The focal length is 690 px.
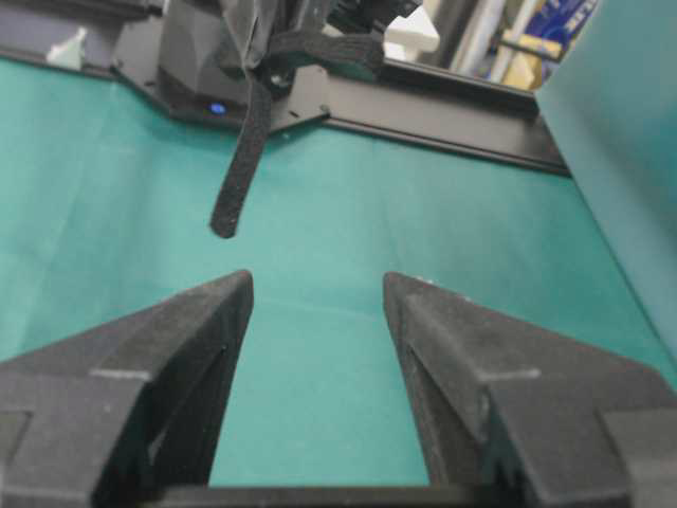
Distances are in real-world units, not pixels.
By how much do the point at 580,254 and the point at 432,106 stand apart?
24.3 cm

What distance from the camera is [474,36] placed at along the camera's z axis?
2.661 meters

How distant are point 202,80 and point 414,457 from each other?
14.56 inches

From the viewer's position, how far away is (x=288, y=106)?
2.042 feet

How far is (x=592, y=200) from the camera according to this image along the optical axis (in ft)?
2.172

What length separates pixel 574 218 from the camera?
2.113 ft

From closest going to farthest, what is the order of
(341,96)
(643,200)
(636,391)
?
1. (636,391)
2. (643,200)
3. (341,96)

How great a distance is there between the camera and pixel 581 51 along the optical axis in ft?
2.513

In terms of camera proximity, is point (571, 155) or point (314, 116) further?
point (571, 155)

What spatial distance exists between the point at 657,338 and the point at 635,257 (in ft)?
0.257

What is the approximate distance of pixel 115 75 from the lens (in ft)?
1.961

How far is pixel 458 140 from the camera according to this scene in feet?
2.236

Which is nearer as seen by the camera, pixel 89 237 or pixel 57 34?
pixel 89 237

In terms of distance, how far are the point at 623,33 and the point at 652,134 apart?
0.469 feet

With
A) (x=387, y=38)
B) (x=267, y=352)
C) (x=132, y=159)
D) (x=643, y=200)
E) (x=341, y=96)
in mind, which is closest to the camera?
(x=267, y=352)

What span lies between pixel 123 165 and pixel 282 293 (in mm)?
168

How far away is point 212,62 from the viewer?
583 millimetres

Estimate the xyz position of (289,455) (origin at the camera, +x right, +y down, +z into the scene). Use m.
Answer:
(-0.019, 0.106, 0.376)

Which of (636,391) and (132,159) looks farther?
(132,159)

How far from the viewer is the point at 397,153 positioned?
64.3cm

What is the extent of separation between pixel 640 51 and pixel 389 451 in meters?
0.492

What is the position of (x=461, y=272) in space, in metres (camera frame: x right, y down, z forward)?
(0.108, 0.007, 0.538)

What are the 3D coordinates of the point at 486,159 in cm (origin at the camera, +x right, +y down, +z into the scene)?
(16.1, -10.4, 67.7)
